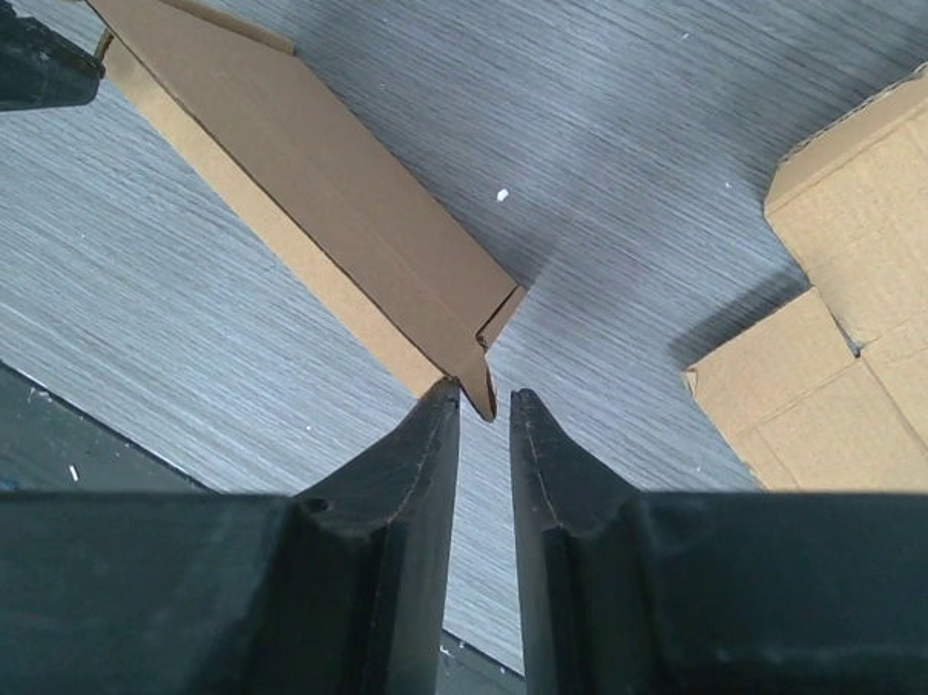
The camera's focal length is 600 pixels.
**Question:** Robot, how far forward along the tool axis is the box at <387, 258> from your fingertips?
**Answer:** 33 millimeters

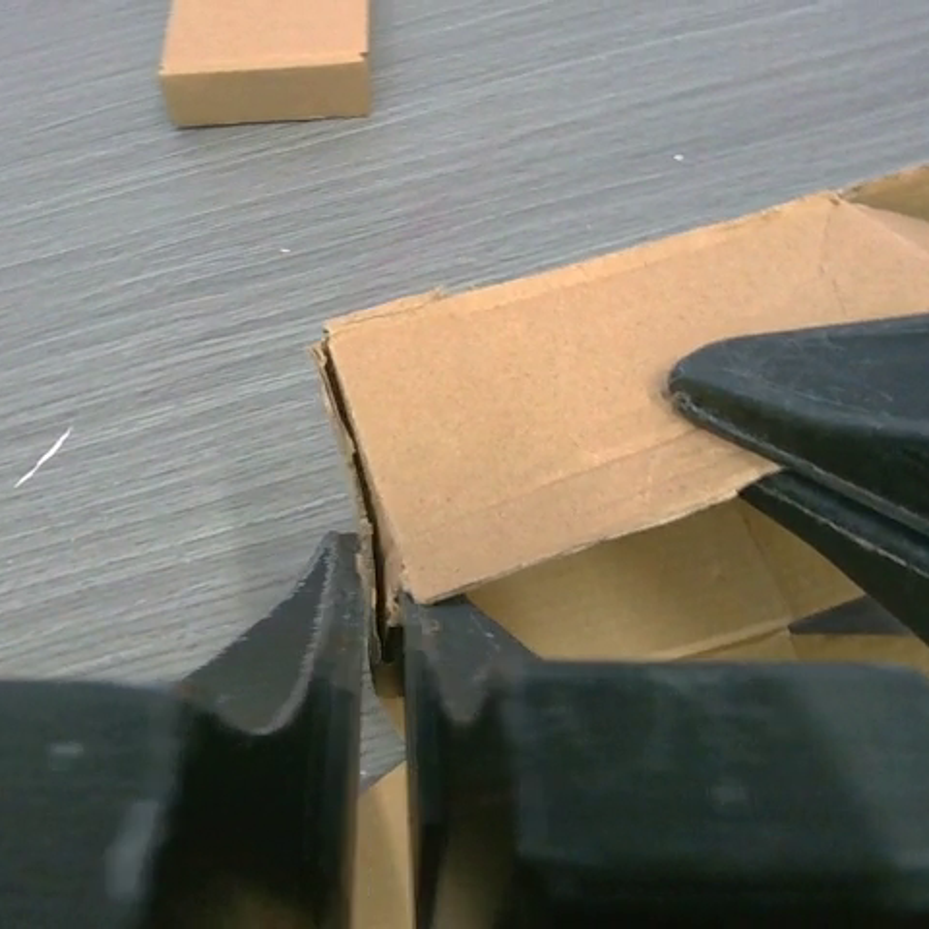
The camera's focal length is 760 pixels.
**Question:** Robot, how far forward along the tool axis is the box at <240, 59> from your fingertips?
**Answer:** 230 millimeters

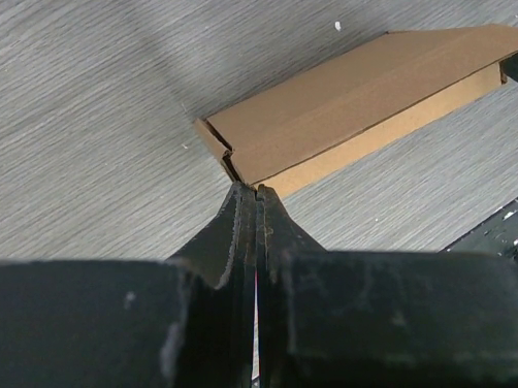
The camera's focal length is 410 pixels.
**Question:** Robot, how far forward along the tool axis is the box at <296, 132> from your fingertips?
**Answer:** 22 millimeters

